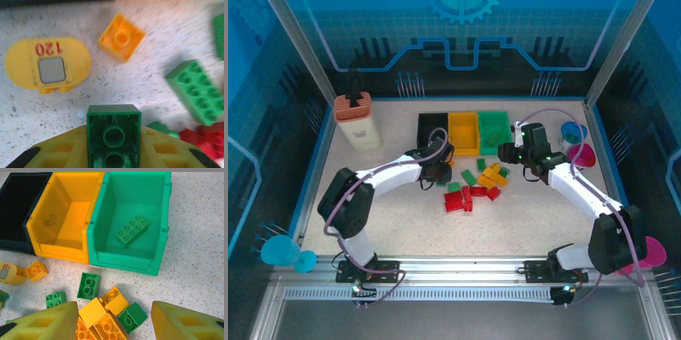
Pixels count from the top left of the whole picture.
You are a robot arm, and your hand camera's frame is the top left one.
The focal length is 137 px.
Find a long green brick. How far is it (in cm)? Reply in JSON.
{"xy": [197, 91], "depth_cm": 13.4}
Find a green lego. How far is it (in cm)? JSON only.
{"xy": [114, 134], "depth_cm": 9.0}
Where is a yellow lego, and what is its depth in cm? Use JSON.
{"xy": [121, 36], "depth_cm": 12.1}
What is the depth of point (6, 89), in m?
0.129
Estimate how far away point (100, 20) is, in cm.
13.7
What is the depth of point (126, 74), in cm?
14.3
